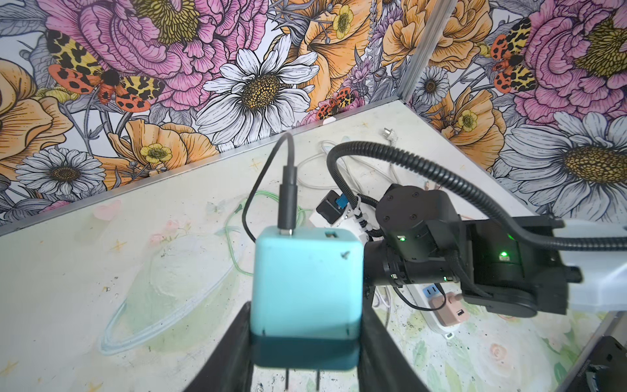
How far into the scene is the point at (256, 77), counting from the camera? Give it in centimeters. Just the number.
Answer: 52.5
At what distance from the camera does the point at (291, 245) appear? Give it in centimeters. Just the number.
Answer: 8.0
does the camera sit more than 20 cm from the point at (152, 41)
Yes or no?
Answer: yes
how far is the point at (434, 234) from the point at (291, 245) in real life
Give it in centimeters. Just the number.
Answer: 18.9
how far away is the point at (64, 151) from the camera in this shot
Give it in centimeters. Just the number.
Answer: 43.5
